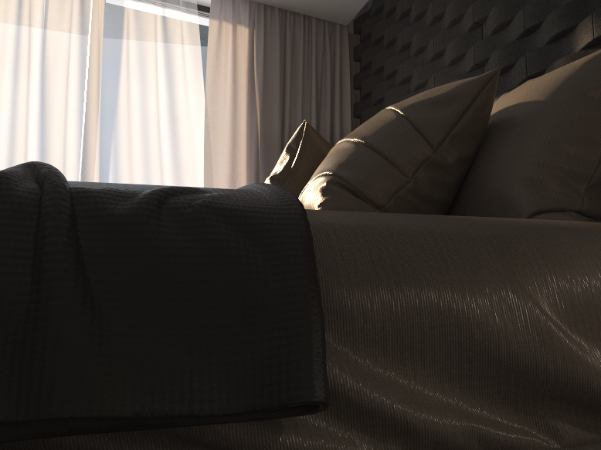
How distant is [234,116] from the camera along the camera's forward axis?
4.31m

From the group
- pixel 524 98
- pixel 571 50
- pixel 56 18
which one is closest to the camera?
pixel 524 98

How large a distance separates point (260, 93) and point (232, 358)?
3799 millimetres

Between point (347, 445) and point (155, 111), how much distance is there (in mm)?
3644

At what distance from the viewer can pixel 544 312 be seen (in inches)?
31.8

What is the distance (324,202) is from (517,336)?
0.77 meters

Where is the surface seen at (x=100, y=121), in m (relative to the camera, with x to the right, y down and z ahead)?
(-1.11, -0.58, 4.03)

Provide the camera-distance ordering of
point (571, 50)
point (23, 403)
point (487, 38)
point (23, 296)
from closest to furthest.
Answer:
1. point (23, 403)
2. point (23, 296)
3. point (571, 50)
4. point (487, 38)

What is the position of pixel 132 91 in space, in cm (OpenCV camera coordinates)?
(-96, -78, 413)

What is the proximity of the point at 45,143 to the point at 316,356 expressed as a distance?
3503mm

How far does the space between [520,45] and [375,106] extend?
5.29ft

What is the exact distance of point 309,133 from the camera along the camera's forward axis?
1.88 m

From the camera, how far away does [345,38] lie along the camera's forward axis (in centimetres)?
474

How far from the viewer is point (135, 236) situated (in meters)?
0.70

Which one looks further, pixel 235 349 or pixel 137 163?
pixel 137 163

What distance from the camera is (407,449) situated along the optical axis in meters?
0.73

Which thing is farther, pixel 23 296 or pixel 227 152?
pixel 227 152

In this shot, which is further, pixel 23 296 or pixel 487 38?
pixel 487 38

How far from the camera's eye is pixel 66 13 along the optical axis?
13.0 ft

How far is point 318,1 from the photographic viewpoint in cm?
441

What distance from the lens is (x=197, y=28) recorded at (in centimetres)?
431

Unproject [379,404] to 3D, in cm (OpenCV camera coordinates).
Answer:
(8, 19, 71)

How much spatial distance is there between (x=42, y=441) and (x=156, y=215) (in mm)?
231
